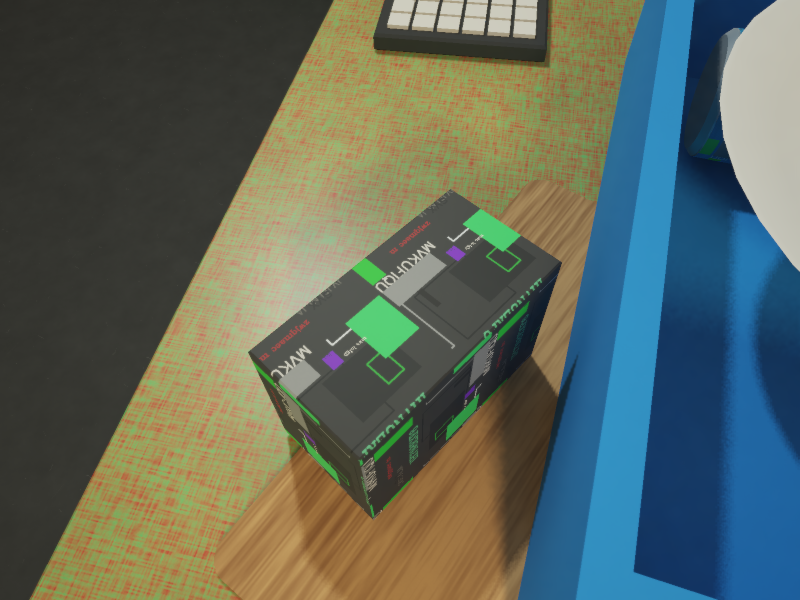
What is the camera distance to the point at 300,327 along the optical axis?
0.755 feet

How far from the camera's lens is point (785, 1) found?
0.972 feet

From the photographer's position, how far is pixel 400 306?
0.23 meters

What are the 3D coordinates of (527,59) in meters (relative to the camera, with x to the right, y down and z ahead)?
(0.096, -0.180, 0.450)

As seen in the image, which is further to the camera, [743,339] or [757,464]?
[743,339]

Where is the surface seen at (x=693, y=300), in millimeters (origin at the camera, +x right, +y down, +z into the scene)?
(159, 0, 325)

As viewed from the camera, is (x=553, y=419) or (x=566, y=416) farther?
(x=553, y=419)

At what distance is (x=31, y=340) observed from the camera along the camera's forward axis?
1.11 metres

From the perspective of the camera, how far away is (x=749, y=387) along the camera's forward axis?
0.29 metres

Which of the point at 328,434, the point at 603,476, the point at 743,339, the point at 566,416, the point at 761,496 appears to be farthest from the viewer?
the point at 743,339

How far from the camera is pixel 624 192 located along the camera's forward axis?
0.814 ft

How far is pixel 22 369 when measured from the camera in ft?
3.52

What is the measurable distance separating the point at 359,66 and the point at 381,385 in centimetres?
31.7

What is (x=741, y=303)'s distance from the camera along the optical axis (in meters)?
0.32

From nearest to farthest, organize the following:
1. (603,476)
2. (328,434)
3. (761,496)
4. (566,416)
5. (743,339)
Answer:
(603,476)
(328,434)
(566,416)
(761,496)
(743,339)

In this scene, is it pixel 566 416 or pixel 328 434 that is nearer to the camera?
pixel 328 434

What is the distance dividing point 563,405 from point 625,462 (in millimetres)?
109

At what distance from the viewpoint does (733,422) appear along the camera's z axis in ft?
0.94

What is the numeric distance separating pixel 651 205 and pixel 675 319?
13.2 cm

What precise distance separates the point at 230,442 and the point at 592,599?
197 millimetres

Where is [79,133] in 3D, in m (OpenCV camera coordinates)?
(-0.761, -0.395, 1.424)

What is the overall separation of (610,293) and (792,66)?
18.0 cm

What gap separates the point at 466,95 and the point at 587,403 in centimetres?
29.6
